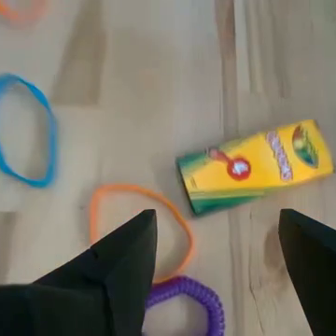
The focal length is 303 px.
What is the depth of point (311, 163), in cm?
19.3
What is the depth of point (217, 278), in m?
0.18
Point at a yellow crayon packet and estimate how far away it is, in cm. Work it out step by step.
Pixel: (254, 168)
Edge pixels: (184, 187), (325, 144)
Size in pixels = sqrt((325 - 184)**2 + (187 - 144)**2) = 147 px
Physical size ~ 9.6 cm
Distance = focal length * physical size / size in pixels = 303 * 9.6 / 147 = 19.8 cm
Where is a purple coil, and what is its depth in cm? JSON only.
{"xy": [189, 303], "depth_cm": 17.1}
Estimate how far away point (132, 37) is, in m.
0.22
